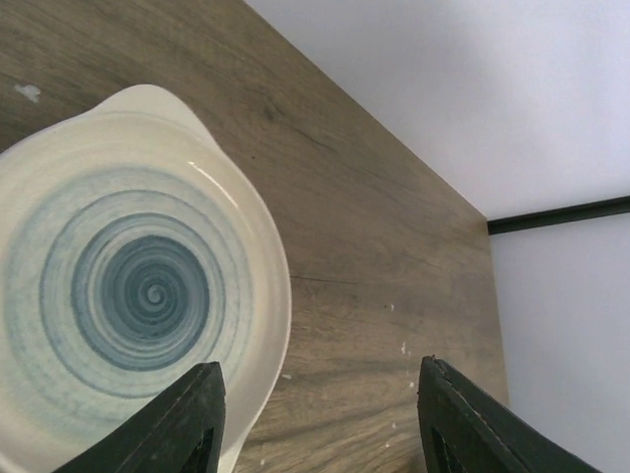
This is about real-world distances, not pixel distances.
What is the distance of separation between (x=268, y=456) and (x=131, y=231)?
6.98 inches

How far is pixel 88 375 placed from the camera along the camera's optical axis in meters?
0.178

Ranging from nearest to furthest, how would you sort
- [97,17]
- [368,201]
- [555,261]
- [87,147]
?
[87,147] < [97,17] < [368,201] < [555,261]

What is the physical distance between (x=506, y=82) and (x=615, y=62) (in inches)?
4.23

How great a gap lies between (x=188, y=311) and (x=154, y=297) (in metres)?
0.023

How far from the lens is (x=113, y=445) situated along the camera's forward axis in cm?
5.7

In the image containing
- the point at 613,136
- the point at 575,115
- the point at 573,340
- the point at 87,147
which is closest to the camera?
the point at 87,147

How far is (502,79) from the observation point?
17.38 inches

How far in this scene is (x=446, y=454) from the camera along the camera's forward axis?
0.078 meters

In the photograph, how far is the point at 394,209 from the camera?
1.665 ft

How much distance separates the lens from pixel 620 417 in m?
0.740

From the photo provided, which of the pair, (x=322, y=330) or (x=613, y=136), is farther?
(x=613, y=136)

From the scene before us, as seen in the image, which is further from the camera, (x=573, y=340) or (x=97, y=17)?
(x=573, y=340)

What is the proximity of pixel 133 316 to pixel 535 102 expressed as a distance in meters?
0.507

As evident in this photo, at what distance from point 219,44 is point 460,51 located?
0.246 metres

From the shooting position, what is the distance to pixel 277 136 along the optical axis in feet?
1.111

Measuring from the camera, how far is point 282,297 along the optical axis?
273 mm

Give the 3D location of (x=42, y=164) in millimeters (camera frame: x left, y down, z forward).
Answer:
(120, -32, 173)

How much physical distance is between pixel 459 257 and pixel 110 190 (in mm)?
620

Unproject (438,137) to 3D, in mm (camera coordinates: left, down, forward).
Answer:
(-177, -142, 564)

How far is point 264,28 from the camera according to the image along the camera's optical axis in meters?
0.350

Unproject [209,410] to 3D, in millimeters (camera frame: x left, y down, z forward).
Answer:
(22, 37, 83)
